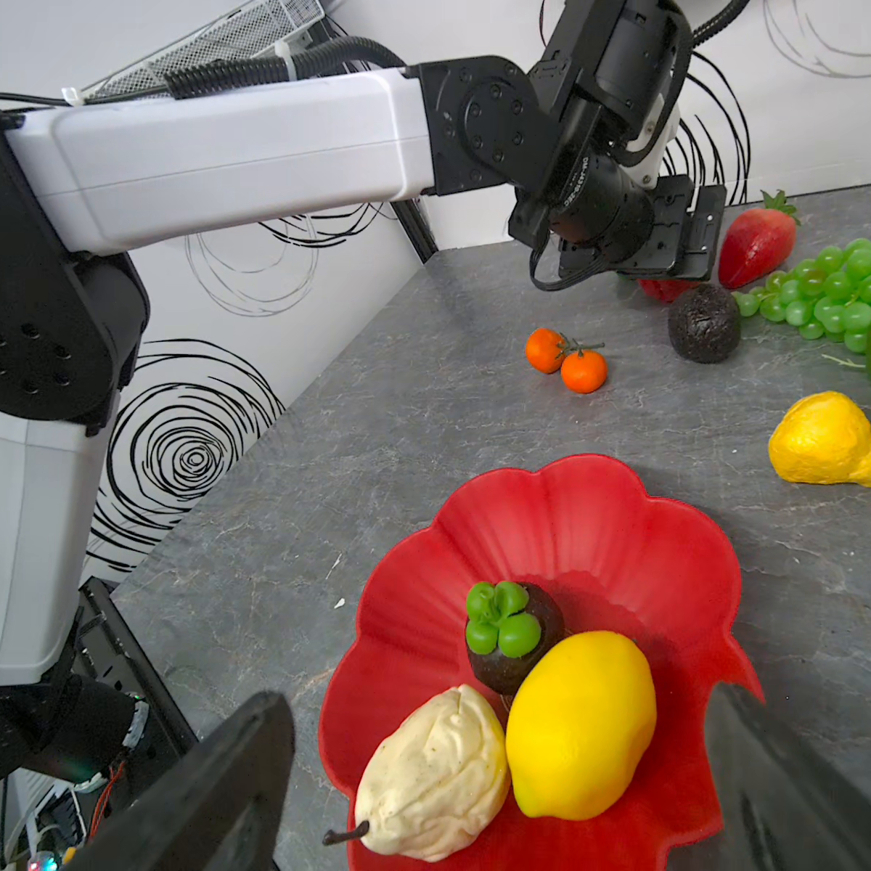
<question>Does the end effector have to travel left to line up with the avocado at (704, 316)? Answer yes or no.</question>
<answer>No</answer>
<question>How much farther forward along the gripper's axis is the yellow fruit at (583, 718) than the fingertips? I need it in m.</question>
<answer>0.082 metres</answer>
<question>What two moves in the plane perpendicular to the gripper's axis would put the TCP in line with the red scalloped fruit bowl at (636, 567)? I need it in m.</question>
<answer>0.092 metres right / 0.125 metres down</answer>
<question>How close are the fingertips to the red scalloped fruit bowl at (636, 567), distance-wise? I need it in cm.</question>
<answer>23.7 centimetres</answer>
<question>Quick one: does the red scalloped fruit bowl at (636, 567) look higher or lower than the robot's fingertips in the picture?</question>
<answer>Higher</answer>
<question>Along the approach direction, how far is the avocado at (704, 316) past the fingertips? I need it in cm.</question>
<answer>32.3 centimetres</answer>
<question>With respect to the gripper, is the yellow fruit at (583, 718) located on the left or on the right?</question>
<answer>Right</answer>
